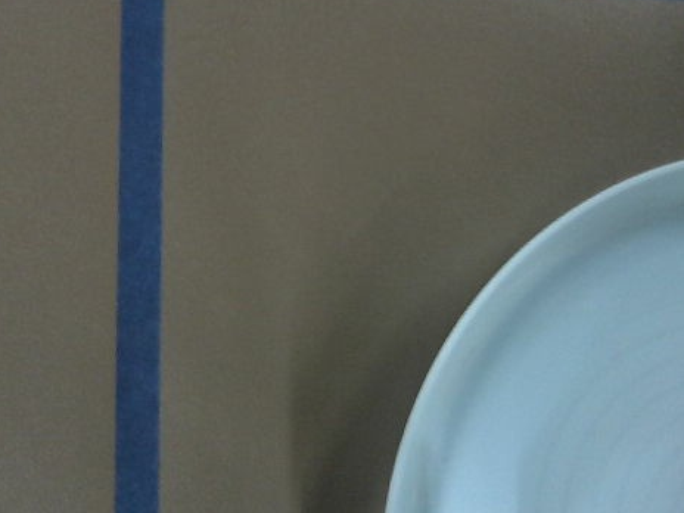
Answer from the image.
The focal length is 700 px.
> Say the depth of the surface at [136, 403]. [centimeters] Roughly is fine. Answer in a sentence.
From where the picture was taken, the surface at [136, 403] is about 19 centimeters away.
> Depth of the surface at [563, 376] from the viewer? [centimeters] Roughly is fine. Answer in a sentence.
The range from the camera to the surface at [563, 376] is 19 centimeters.
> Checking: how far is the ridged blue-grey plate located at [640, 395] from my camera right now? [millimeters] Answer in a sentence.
The range from the camera to the ridged blue-grey plate located at [640, 395] is 190 millimeters.
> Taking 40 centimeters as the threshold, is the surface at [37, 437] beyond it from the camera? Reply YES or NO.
NO
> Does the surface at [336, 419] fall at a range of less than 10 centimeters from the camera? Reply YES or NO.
NO
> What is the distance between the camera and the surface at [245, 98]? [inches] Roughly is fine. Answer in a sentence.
Along the camera's viewing axis, the surface at [245, 98] is 8 inches out.
